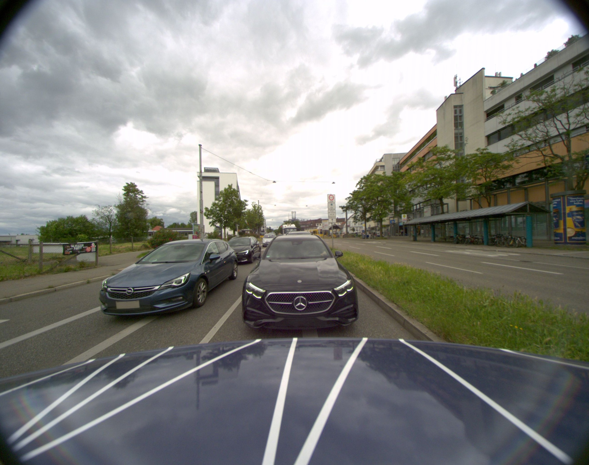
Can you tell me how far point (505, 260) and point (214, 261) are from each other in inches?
650

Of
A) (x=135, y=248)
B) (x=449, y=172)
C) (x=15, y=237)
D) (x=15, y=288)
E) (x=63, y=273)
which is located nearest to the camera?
(x=15, y=288)

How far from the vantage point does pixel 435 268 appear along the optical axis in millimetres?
9497

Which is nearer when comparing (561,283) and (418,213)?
(561,283)

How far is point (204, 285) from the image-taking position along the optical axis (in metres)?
4.73

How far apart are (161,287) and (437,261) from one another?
13365 mm

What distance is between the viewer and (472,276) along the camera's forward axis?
7844 mm

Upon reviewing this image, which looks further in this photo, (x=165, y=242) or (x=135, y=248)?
(x=135, y=248)

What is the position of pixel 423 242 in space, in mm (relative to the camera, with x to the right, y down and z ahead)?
(16445, 1034, 26699)

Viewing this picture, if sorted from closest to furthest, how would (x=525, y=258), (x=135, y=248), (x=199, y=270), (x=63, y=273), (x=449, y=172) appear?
(x=199, y=270)
(x=63, y=273)
(x=525, y=258)
(x=135, y=248)
(x=449, y=172)

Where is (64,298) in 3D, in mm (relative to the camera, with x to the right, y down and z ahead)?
(-6744, 1844, 6039)

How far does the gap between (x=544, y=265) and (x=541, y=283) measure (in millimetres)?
6212

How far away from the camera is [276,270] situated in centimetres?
410

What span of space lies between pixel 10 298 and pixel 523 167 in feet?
135

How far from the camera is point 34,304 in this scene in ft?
18.0

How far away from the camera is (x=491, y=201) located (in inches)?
1124

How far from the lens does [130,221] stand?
47.4 m

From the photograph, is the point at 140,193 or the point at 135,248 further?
the point at 140,193

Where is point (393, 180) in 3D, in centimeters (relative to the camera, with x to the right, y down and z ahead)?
(1711, -945, 3613)

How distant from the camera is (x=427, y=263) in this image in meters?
11.1

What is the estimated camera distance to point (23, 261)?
37.0ft

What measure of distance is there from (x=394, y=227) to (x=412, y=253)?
46900 mm

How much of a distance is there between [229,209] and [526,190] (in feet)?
120
